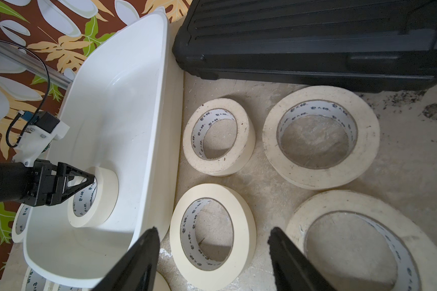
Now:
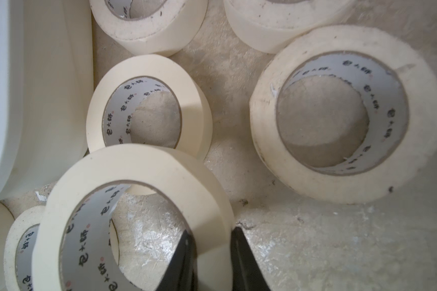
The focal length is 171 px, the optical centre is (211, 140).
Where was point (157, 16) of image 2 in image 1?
[222, 160]
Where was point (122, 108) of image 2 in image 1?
[193, 211]
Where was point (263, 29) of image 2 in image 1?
[293, 182]
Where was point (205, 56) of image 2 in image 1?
[252, 180]
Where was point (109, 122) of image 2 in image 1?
[184, 223]
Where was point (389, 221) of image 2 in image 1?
out of view
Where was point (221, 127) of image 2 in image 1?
[262, 239]
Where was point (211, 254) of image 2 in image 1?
out of view
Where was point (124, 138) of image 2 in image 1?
[191, 233]
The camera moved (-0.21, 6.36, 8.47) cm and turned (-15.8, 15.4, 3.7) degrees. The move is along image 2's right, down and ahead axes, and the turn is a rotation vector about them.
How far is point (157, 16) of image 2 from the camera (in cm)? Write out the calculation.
Match in image 1: (222, 160)
Lens distortion: small, but non-square pixels can throw off triangulation
Estimated depth ≈ 15.1 cm
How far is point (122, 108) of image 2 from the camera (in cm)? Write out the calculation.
Match in image 1: (193, 211)
Lens distortion: small, but non-square pixels can throw off triangulation
Estimated depth ≈ 17.8 cm
